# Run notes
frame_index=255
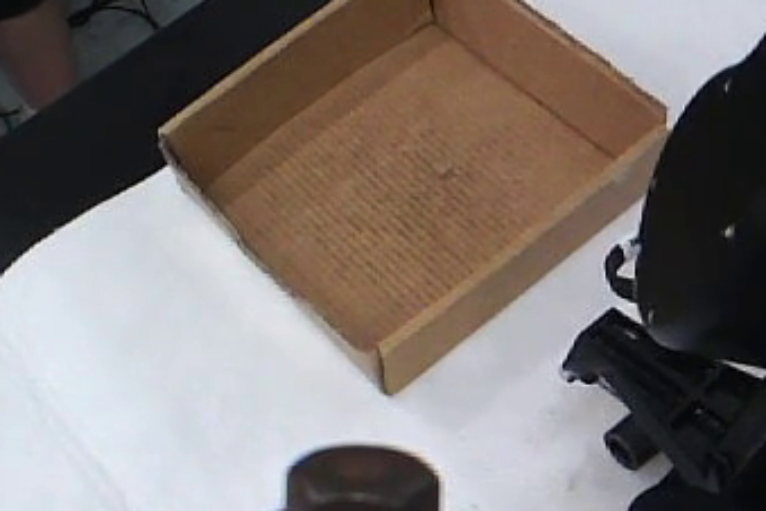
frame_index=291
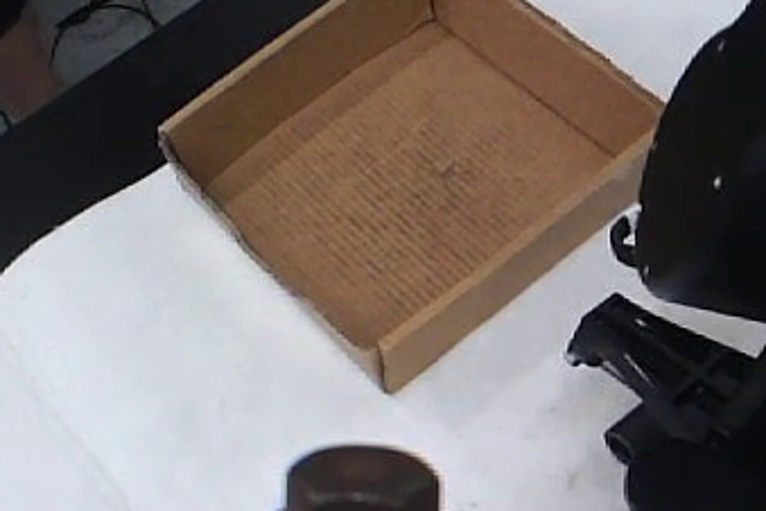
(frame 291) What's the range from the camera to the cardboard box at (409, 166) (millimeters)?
500
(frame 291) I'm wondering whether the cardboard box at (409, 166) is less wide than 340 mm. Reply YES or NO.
YES
